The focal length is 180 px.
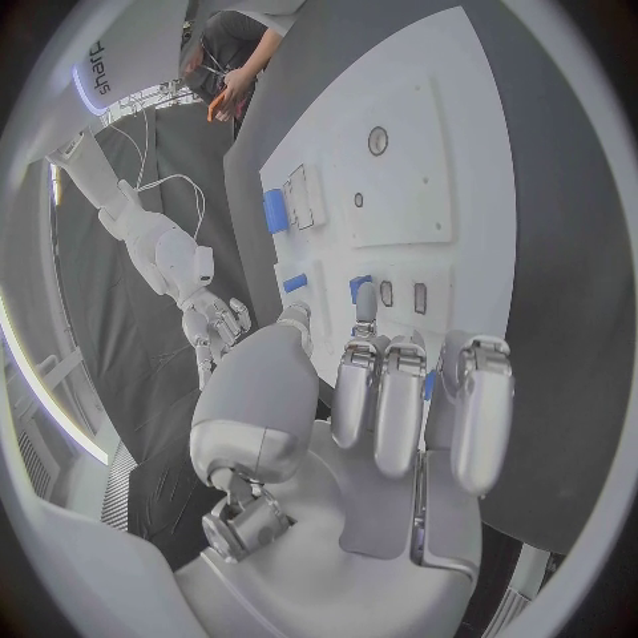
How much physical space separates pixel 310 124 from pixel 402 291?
18.7 centimetres

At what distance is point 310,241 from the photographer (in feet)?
0.820

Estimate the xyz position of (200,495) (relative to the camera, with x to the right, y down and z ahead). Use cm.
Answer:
(-58.9, 68.1, 59.1)

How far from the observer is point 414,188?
115mm

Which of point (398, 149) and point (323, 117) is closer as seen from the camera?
point (398, 149)

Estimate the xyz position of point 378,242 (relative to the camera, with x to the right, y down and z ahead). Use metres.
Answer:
(0.053, -0.059, 0.160)

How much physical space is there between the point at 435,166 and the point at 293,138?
0.628 ft

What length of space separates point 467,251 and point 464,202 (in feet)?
0.095

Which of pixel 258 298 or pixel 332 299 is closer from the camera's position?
pixel 332 299

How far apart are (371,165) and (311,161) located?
9.1 centimetres

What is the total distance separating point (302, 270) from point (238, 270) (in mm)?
906

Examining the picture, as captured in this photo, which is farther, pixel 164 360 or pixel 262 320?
pixel 164 360

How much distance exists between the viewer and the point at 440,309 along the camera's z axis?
13.3 cm

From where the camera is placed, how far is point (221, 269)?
0.964m

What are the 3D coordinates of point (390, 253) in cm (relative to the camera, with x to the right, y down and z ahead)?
(6.4, -5.0, 15.7)

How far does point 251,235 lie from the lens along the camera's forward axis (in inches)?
17.74

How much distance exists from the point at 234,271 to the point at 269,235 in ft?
2.551

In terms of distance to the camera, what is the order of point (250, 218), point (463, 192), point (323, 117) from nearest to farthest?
point (463, 192), point (323, 117), point (250, 218)

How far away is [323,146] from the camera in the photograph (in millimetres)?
167

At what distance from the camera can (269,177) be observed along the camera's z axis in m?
0.273

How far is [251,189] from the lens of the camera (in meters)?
0.364

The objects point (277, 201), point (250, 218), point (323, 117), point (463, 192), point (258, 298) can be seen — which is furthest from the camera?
point (258, 298)

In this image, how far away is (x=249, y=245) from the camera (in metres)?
0.489
